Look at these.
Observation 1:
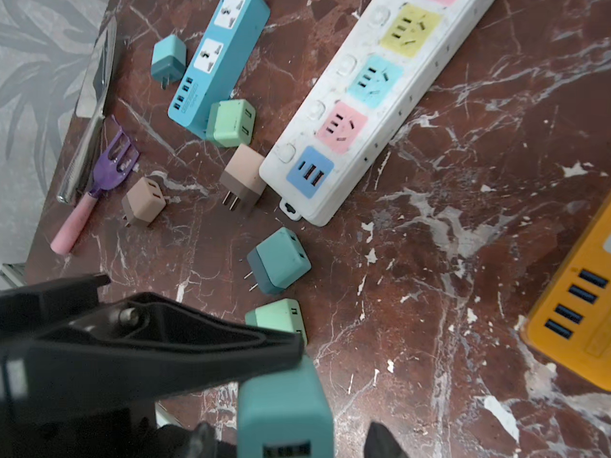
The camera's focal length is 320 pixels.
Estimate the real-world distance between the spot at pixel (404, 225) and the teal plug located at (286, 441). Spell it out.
Two hundred fifteen millimetres.

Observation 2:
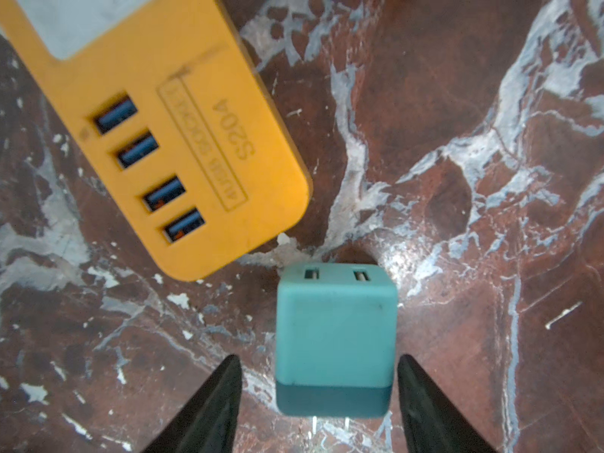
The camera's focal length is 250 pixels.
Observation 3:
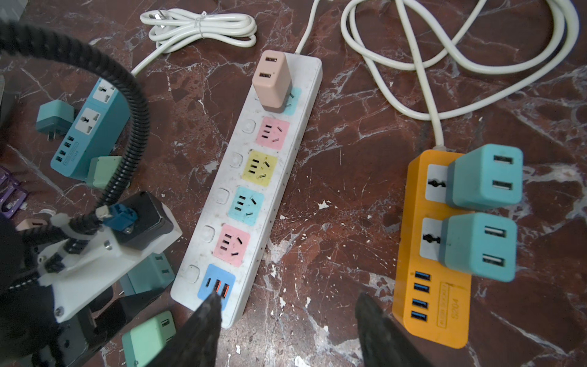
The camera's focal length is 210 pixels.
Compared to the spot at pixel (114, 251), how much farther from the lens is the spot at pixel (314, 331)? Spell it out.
Sixty-eight millimetres.

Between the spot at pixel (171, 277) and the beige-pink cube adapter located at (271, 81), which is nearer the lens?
The beige-pink cube adapter located at (271, 81).

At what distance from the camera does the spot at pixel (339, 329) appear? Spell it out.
Two hundred thirteen millimetres.

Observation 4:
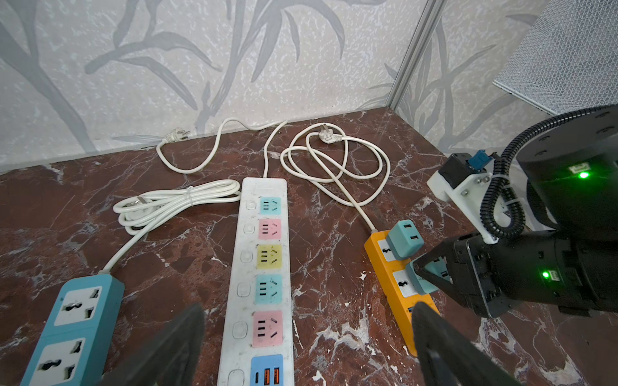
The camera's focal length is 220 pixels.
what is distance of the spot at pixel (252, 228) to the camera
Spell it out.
Three hundred thirty-one millimetres.

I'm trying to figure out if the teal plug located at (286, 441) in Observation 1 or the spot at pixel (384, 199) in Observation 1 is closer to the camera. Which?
The teal plug located at (286, 441) in Observation 1.

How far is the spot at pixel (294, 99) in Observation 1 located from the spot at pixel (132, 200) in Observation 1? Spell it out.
Two hundred thirty millimetres.

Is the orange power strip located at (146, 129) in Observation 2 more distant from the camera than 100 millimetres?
No.

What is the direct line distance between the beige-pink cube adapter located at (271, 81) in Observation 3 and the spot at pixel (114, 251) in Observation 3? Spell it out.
One hundred eighty-six millimetres.

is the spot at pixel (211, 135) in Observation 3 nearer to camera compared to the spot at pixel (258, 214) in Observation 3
No.

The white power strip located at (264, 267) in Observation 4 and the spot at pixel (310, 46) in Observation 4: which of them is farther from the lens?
The spot at pixel (310, 46) in Observation 4.

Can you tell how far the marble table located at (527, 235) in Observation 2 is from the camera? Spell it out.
Ninety-seven millimetres.

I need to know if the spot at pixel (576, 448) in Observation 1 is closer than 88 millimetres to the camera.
No.

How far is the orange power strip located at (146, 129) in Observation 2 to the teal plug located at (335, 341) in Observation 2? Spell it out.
Seventy-nine millimetres.

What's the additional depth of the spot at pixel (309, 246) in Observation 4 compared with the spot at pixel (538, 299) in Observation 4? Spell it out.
One hundred eighty-four millimetres.

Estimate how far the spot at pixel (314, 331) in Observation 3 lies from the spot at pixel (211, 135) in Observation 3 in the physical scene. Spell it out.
Two hundred sixty-one millimetres.

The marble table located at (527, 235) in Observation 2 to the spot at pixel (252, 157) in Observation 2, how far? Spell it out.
One hundred eleven millimetres.

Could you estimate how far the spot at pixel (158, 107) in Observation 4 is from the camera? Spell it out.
Four hundred forty-four millimetres.

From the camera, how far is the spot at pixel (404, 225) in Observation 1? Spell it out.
Two hundred seventy-one millimetres.

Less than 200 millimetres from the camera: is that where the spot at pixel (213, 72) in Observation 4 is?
No.

